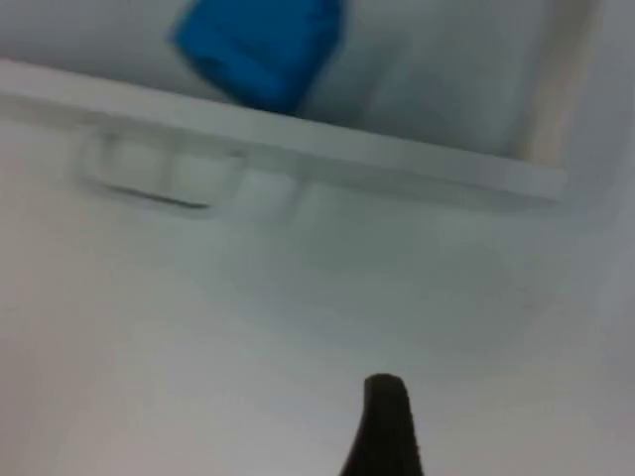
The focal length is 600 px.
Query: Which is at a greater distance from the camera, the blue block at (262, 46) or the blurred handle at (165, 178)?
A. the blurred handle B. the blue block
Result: A. the blurred handle
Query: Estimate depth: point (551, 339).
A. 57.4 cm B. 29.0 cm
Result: B. 29.0 cm
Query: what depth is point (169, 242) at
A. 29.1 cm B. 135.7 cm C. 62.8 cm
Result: A. 29.1 cm
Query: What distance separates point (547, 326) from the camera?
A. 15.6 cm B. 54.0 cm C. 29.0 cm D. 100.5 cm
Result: C. 29.0 cm
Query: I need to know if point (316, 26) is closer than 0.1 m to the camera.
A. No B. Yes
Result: A. No
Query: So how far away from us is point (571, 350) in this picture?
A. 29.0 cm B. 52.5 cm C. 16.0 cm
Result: A. 29.0 cm
